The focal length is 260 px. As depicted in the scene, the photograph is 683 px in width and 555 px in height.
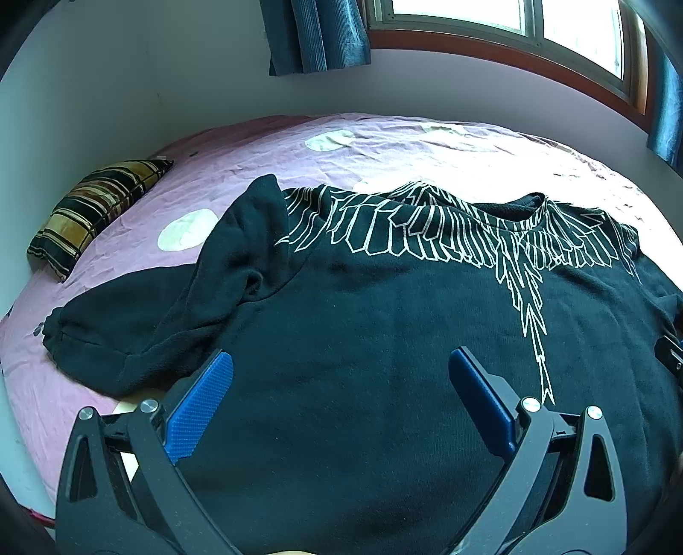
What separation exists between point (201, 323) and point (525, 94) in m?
0.937

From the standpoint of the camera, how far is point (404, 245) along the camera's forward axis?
25.7 centimetres

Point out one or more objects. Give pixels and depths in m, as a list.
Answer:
- bed (278, 150): 0.490 m
- black sweatshirt (384, 342): 0.188 m

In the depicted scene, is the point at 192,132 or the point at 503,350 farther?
the point at 192,132

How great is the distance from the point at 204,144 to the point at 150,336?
0.614 m

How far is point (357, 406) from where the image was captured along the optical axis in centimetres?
15.5

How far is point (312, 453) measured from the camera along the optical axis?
13.5 centimetres

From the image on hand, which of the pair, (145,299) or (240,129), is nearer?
(145,299)

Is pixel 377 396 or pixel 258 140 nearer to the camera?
pixel 377 396

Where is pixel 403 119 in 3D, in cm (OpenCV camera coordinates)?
(15.6, -39.4, 56.3)

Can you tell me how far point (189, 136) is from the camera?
0.698 metres

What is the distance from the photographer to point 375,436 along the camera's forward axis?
0.462 ft

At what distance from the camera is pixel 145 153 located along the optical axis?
759 millimetres

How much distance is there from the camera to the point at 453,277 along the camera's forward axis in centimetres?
22.6

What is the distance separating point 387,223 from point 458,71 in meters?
0.660

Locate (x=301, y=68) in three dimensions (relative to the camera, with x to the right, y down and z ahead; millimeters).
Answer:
(-96, -507, 485)

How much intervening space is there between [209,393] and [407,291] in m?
0.174

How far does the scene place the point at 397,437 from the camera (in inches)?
5.46
